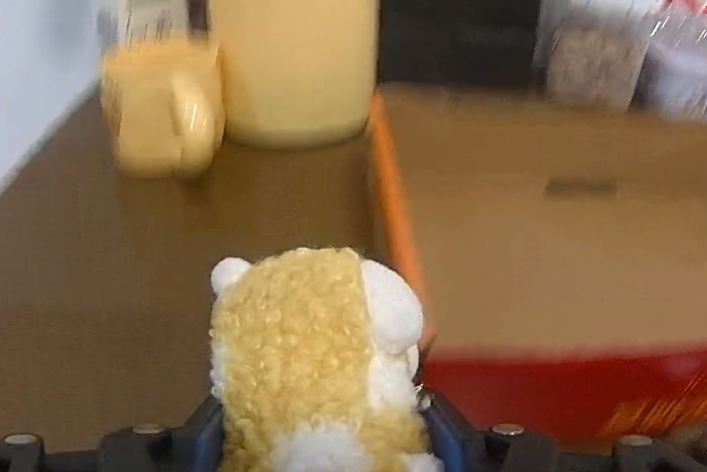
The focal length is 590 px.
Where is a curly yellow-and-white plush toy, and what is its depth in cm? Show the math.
Pixel: (320, 386)
Opposite edges: (222, 408), (419, 406)
Apparent span = sqrt((419 - 222)**2 + (408 - 406)**2) = 197 px
Physical span ~ 4.4 cm
Distance = focal length * physical span / apparent span = 590 * 4.4 / 197 = 13.2 cm
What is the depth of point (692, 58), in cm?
53.9
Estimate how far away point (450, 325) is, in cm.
30.8
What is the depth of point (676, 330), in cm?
30.2
